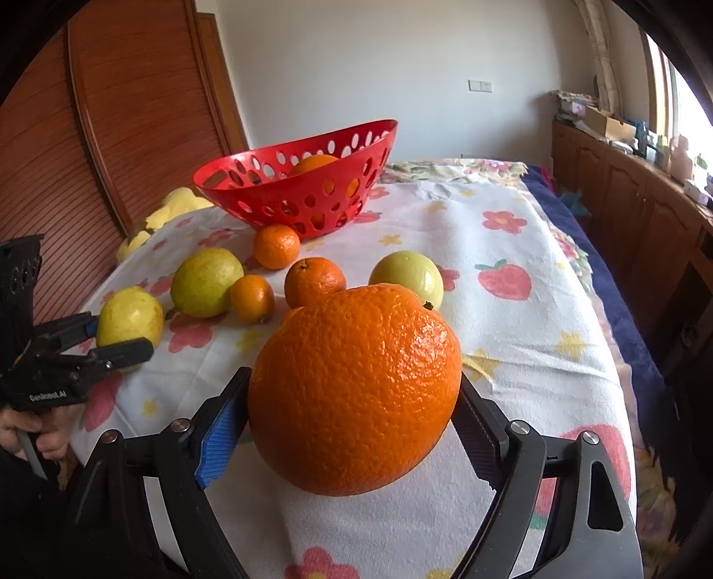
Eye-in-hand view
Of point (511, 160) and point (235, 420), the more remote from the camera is point (511, 160).
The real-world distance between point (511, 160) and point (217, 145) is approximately 1965 millimetres.
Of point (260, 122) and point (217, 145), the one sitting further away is point (260, 122).
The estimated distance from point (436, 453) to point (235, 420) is 97 millimetres.
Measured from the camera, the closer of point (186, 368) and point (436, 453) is point (436, 453).
